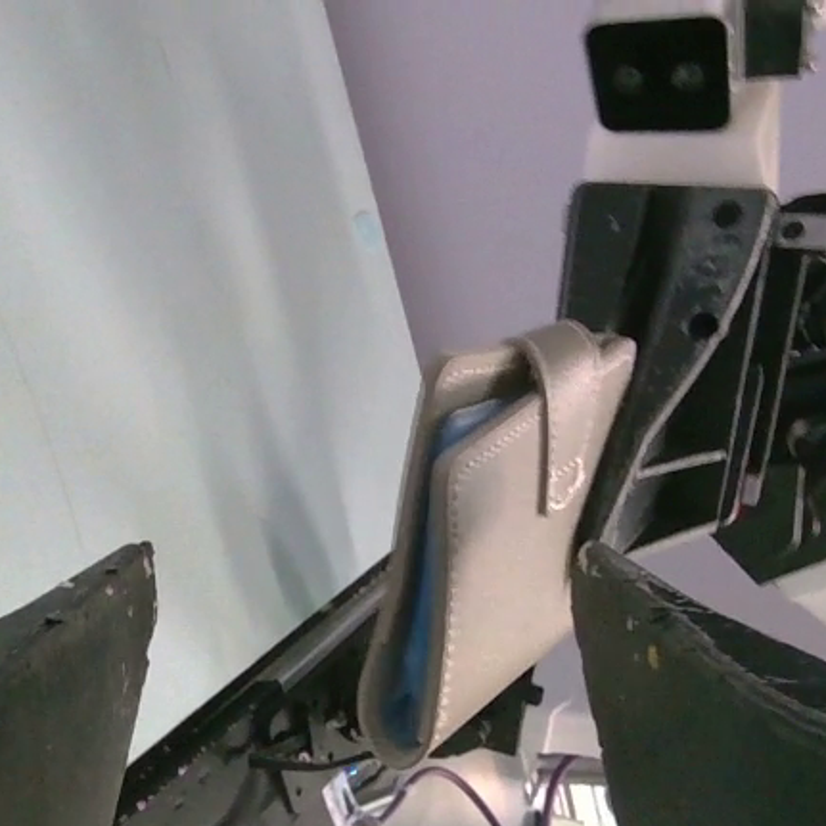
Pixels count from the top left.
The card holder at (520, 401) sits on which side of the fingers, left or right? right
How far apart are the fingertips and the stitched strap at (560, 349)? 0.061 meters
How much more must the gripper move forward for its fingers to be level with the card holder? 0.033 meters
